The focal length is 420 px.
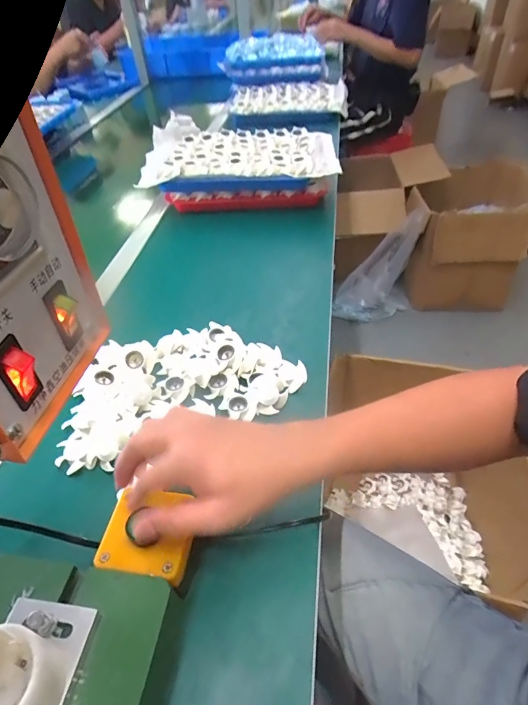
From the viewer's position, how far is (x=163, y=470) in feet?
0.991

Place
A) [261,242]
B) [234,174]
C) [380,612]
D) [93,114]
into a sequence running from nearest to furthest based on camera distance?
[380,612] → [234,174] → [261,242] → [93,114]

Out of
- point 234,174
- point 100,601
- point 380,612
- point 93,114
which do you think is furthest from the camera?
point 93,114

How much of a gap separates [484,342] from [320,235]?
47.57 inches

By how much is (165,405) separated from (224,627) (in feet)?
0.795

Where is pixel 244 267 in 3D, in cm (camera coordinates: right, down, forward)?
(-4.8, -20.4, 102.1)

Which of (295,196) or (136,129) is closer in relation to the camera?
(295,196)

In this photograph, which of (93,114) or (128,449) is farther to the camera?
(93,114)

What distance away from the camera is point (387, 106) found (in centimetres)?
182.9

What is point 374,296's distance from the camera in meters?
1.630

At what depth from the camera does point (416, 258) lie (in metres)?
1.517

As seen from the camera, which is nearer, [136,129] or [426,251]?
[426,251]

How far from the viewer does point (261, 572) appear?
1.169 ft

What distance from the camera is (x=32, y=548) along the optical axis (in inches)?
15.05

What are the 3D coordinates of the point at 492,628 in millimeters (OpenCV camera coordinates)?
(246, 296, 456)

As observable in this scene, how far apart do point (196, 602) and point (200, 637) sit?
0.078ft

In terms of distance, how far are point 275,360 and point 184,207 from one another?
0.503 m

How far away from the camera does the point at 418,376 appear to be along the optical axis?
0.972m

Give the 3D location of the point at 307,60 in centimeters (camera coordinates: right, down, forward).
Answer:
(14.4, -96.4, 140.2)

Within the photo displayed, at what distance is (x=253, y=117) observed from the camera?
50.12 inches

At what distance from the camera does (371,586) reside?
0.502 m

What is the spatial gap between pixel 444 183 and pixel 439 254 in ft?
1.417

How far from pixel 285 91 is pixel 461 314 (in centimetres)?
108.3
